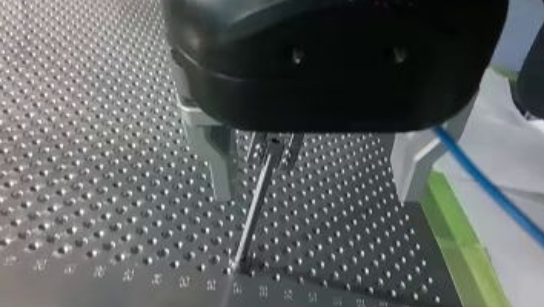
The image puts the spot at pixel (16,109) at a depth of 46 centimetres.
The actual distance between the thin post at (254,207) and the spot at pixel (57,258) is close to 15 centimetres.
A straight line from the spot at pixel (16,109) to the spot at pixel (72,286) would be 22 centimetres long.
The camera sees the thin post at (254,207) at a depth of 33 centimetres.
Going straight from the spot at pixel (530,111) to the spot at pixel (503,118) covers 9 centimetres.
